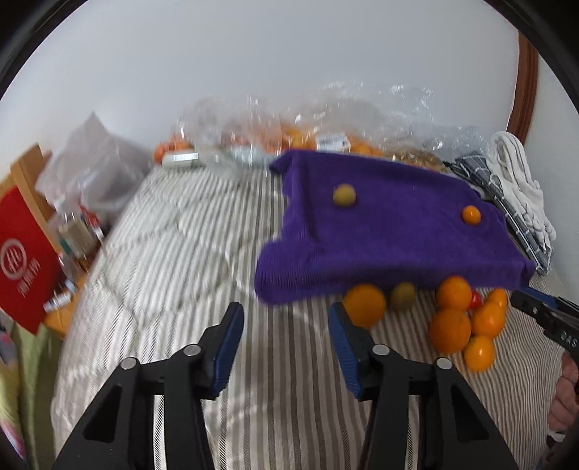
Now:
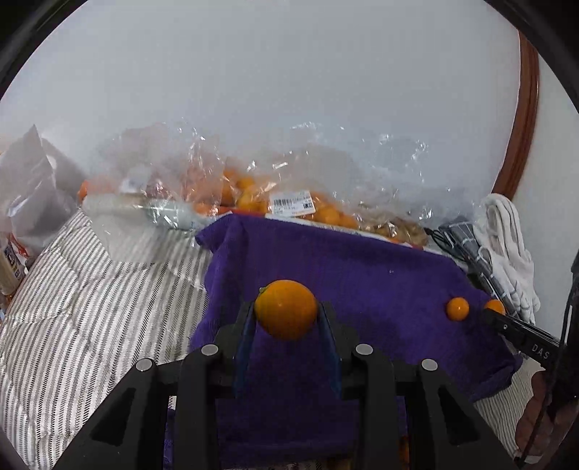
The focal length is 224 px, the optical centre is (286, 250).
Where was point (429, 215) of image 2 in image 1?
[440, 145]
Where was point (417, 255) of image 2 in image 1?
[435, 177]
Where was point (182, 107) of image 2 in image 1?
[231, 80]
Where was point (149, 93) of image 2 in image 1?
[199, 73]
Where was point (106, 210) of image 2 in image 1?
[187, 161]
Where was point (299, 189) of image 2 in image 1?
[337, 132]
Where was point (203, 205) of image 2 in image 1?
[269, 147]
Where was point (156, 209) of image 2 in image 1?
[233, 152]
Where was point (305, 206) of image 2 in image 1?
[343, 144]
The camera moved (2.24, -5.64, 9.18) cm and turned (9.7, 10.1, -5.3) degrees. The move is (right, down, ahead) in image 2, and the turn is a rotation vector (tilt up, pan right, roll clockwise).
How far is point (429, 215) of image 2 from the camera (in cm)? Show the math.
Same point in image 1: (440, 145)
Lens distortion: too large to triangulate
Estimated depth ≈ 28.8 cm
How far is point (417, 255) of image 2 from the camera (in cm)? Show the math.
Same point in image 1: (435, 177)
Lens distortion: too large to triangulate
Estimated depth ≈ 27.1 cm
